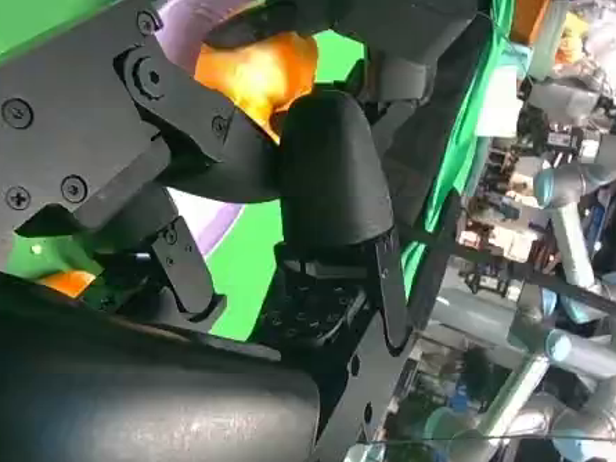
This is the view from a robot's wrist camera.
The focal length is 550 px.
[request] Which object has the greater depth, pixel x=331, y=262 or pixel x=26, y=202?
[reply] pixel x=331, y=262
[request] From where this photo was taken, how far away is pixel x=352, y=271? (in mm) Leave out the unit.
[reply] 108
[request] For this image, determine the depth of pixel x=130, y=107. (in mm) Leave out the unit.
[reply] 89
[request] ok so pixel x=302, y=21 and pixel x=7, y=76, which one is further away from the camera in this shot
[reply] pixel x=302, y=21
[request] Camera distance of pixel x=150, y=109? (in mm) Leave out the unit.
[reply] 92
